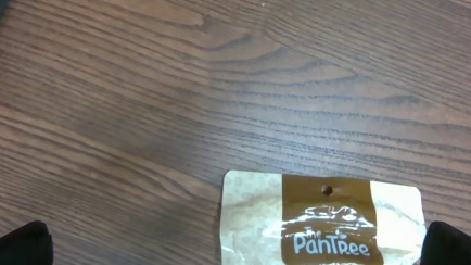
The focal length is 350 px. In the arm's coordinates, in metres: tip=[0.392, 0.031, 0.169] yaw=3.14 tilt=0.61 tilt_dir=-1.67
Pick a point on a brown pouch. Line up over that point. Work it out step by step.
Brown pouch: pixel (322, 236)
Going straight down, the gripper lands at: (212, 194)
Error right in the image ≈ 0.077 m
Error up in the image ≈ -0.027 m
Image right, in the arm's axes = (cos(yaw), sin(yaw)) = (cos(3.14), sin(3.14)) = (-1.000, 0.002)
Image up, in the arm's axes = (-sin(yaw), cos(yaw)) = (-0.002, -1.000)
Move = error right × image right + error up × image up = 0.077 × (-1.000, 0.002) + (-0.027) × (-0.002, -1.000) = (-0.077, 0.027) m
Target = tip + move = (0.392, 0.031) + (-0.077, 0.027) = (0.315, 0.058) m
Length of the move = √((-0.077)² + 0.027²) = 0.082 m
Already lined up (within 0.02 m)? 0.082 ≥ 0.02, so no
